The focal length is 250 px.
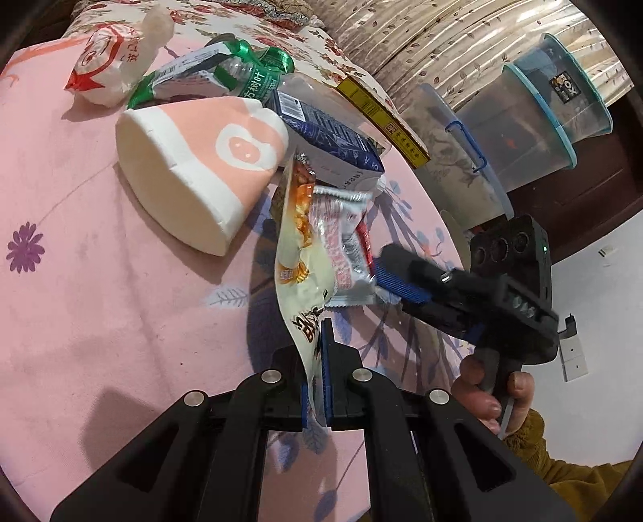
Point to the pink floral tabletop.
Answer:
(80, 313)

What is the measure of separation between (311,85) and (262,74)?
0.051m

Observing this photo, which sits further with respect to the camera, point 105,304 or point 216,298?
point 216,298

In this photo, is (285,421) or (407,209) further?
(407,209)

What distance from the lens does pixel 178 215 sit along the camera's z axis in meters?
0.098

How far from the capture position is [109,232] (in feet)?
0.290

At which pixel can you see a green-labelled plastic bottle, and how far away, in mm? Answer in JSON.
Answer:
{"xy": [249, 76], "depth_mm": 147}

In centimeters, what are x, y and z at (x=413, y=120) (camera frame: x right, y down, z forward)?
(29.4, -45.1, 60.2)

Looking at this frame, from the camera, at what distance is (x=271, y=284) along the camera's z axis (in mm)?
143

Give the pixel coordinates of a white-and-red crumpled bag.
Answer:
(109,64)

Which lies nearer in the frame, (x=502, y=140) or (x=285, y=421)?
(x=285, y=421)

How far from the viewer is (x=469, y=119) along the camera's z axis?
0.541 meters

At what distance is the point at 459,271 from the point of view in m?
0.129

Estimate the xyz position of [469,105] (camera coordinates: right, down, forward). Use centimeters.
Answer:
(47.4, -50.9, 51.8)

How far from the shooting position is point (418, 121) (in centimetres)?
59.2

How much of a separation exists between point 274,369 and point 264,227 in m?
0.098

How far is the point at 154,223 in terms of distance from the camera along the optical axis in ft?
0.351

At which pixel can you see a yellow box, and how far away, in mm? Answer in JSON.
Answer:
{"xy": [382, 117], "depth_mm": 208}

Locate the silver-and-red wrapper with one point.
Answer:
(342, 249)

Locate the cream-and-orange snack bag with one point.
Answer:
[297, 241]

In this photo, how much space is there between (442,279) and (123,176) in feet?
0.642

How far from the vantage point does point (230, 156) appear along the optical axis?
0.355 feet

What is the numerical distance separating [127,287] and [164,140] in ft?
0.221
